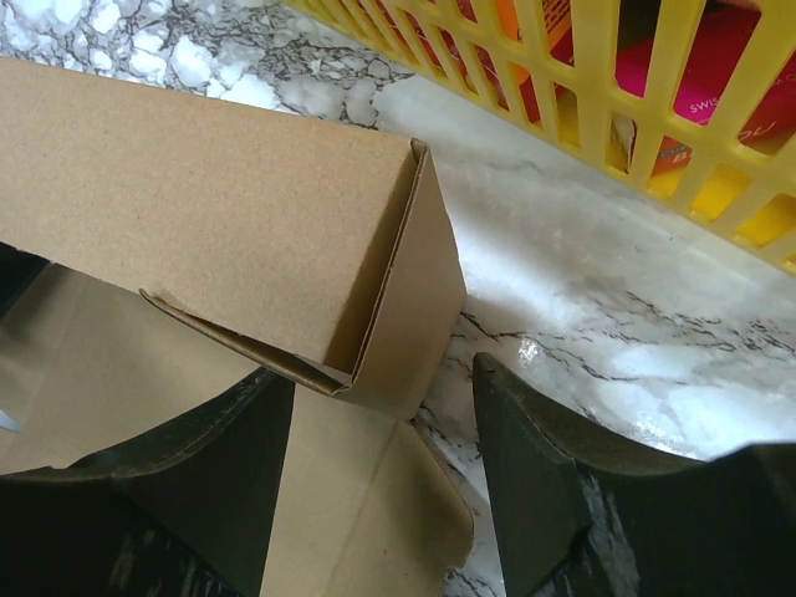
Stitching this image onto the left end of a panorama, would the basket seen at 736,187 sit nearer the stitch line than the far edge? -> Yes.
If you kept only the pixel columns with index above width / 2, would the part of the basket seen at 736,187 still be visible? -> Yes.
